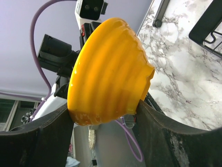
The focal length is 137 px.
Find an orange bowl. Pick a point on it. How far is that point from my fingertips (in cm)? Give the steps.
Where the fingertips would meet: at (106, 102), depth ≈ 14.9 cm
Orange bowl: at (107, 69), depth ≈ 10.6 cm
Forward = object depth − fingertip depth = 10.6 − 14.9 = -4.3 cm
Right of the fingertips ≈ 0.3 cm
Down from the fingertips ≈ -3.1 cm
Total distance = √(forward² + right² + down²) = √((-4.3)² + 0.3² + (-3.1)²) = 5.3 cm
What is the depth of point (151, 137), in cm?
8.9
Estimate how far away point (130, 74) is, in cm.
11.7
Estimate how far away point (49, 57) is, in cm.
26.5
